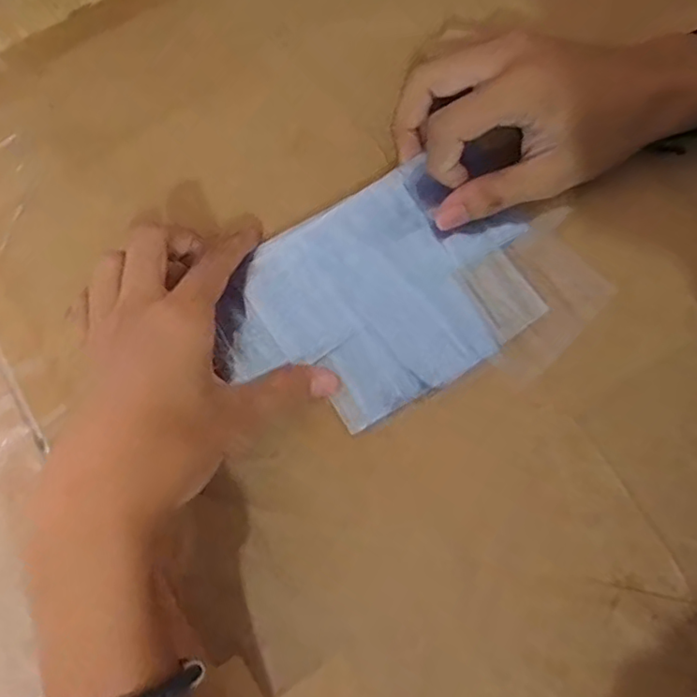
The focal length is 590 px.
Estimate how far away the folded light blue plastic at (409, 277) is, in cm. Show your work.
Edge pixels: (240, 382), (559, 207)
True span ≈ 18.6 cm
Span in the image = sqrt((559 - 240)^2 + (382 - 207)^2) = 364 px
Distance from the camera = focal length * true span / span in the image = 590 * 18.6 / 364 = 30.1 cm
